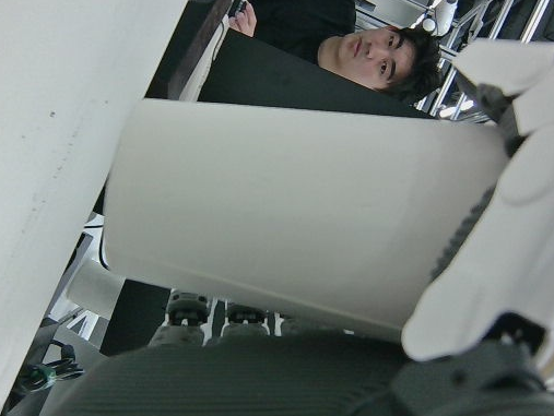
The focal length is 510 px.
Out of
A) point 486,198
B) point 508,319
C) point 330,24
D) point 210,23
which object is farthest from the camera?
point 330,24

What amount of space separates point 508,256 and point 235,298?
0.222 ft

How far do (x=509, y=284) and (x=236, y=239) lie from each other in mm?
58

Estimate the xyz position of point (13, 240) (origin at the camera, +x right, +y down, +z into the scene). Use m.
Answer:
(-0.201, 0.025, 0.377)

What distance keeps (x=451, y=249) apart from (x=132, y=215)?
73mm

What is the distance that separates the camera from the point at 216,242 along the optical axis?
118mm

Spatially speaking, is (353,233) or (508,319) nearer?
(508,319)

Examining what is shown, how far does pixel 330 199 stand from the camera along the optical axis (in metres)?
0.112

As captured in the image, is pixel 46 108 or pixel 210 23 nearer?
pixel 46 108

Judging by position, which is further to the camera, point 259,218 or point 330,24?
point 330,24

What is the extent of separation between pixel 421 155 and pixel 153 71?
443 mm

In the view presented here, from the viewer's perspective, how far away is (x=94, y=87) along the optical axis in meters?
0.389

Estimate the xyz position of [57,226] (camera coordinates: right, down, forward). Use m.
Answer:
(-0.199, 0.017, 0.450)

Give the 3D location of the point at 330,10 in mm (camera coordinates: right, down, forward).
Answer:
(144, -534, 1359)

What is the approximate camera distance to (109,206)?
123mm

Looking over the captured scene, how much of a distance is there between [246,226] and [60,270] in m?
0.457

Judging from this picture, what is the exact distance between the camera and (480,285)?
80 mm

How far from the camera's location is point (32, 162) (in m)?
0.348

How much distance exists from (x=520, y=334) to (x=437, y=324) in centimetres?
1.2

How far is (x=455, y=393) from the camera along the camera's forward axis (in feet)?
0.238

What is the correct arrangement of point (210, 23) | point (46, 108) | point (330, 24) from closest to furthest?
point (46, 108)
point (210, 23)
point (330, 24)

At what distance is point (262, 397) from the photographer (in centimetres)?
8.1

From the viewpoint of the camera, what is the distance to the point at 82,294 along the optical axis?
0.847 metres
